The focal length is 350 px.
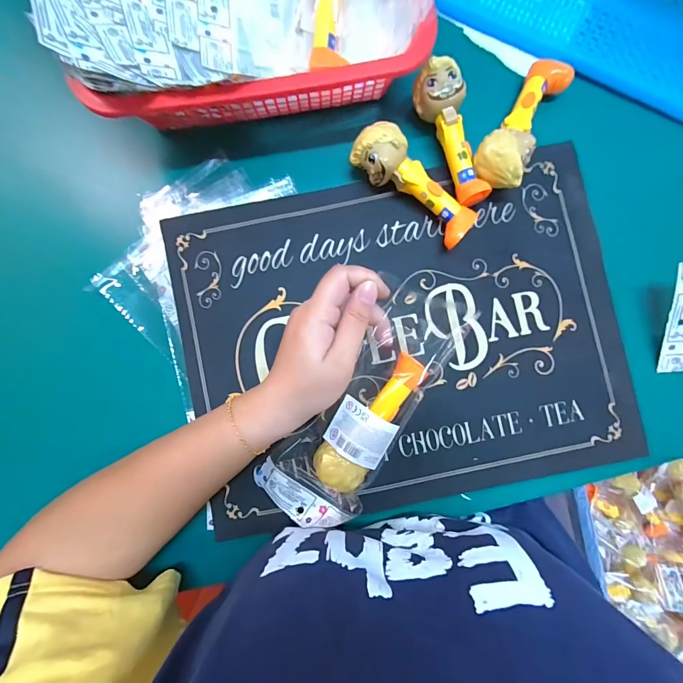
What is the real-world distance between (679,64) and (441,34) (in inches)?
8.69

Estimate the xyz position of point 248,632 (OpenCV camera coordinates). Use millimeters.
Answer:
(-49, 152, 181)

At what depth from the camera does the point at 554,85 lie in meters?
0.313

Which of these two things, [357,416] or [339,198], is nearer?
[357,416]

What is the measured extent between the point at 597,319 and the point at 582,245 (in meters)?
0.068

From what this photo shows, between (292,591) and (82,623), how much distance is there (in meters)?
0.138

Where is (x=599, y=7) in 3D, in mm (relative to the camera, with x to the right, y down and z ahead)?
(248, -321, 333)

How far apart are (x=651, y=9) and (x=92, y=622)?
0.671 m

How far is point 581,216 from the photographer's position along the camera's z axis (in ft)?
1.042

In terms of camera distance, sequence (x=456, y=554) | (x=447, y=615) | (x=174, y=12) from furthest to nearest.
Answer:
1. (x=174, y=12)
2. (x=456, y=554)
3. (x=447, y=615)

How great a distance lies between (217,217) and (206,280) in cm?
6.2

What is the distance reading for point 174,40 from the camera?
0.907 feet

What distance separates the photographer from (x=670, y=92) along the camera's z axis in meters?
0.322

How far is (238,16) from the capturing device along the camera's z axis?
0.296m

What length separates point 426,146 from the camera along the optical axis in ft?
1.100

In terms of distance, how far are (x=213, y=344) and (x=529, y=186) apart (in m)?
0.328

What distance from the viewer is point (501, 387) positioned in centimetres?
31.3

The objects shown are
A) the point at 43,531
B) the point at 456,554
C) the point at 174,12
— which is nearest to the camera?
the point at 456,554

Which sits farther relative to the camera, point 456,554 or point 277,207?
point 277,207

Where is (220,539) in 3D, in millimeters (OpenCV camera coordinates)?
(-108, 177, 310)

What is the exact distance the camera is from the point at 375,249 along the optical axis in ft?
1.057

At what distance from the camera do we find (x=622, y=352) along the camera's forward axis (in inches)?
12.27

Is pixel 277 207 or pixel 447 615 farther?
pixel 277 207
